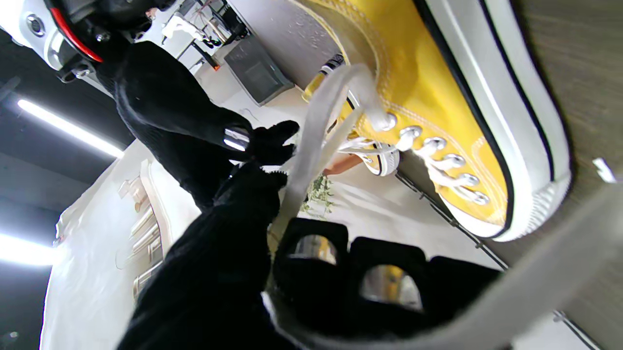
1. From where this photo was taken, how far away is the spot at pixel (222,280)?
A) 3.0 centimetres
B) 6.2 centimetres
B) 6.2 centimetres
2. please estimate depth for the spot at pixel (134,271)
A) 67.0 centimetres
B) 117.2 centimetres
A) 67.0 centimetres
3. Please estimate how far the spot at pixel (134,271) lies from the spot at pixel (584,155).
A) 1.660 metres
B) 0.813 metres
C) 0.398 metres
B) 0.813 metres
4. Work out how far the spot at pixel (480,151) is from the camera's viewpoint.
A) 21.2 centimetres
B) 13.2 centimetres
B) 13.2 centimetres
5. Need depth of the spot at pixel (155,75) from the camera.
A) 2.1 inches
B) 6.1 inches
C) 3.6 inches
B) 6.1 inches
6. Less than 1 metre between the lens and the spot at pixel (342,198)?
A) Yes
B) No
A) Yes
